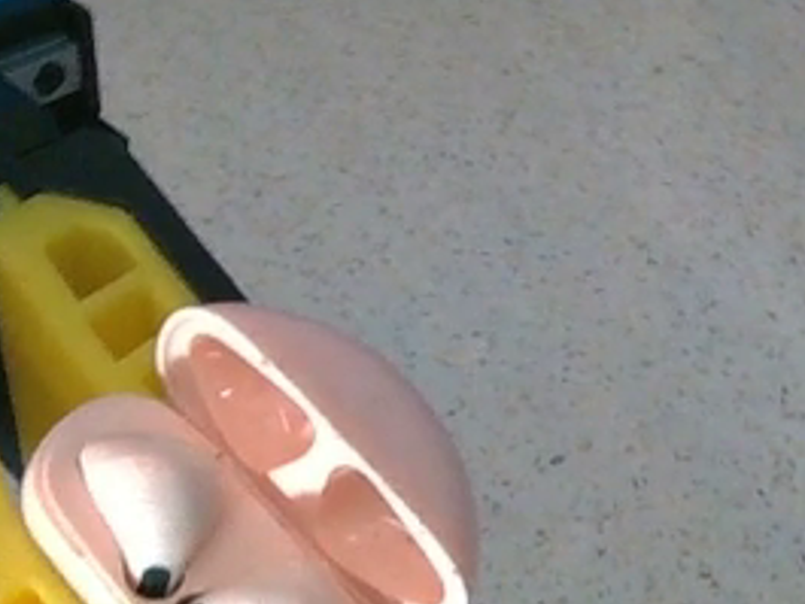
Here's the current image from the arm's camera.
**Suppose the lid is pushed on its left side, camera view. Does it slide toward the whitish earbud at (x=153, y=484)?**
No.

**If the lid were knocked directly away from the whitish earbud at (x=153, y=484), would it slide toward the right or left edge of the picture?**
Right.

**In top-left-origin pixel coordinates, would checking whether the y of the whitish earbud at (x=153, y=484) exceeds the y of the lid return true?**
Yes.

